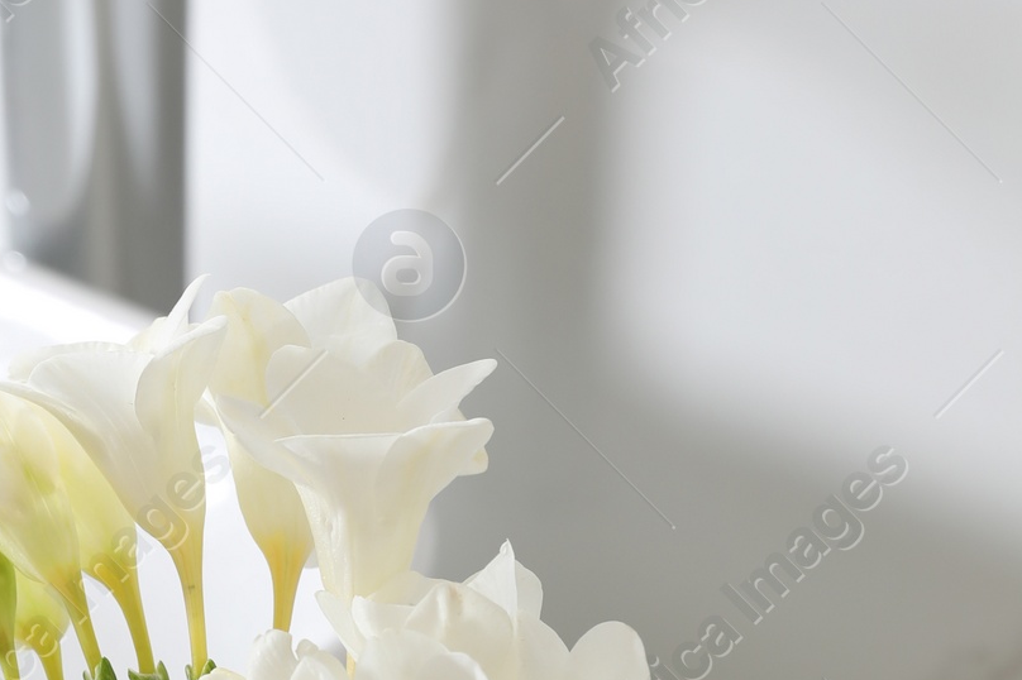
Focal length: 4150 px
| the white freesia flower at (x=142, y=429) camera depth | 27 inches |
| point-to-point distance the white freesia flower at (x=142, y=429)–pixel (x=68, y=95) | 18 inches |
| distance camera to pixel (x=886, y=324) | 41 inches |
